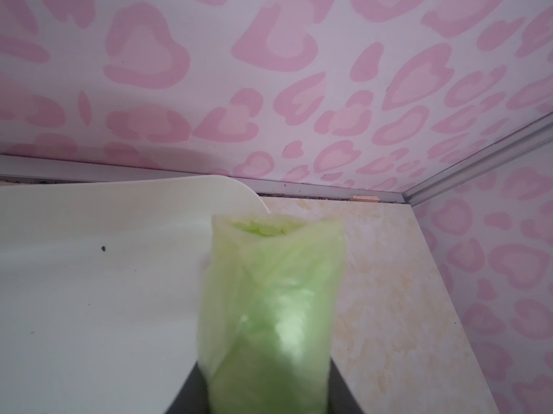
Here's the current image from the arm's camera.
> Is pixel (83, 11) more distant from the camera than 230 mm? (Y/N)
N.
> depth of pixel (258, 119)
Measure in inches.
9.9 in.
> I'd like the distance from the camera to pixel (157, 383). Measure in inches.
7.5 in.
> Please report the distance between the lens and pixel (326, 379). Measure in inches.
2.6 in.
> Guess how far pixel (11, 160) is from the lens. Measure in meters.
0.210 m.
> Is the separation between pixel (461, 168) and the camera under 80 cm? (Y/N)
Y.
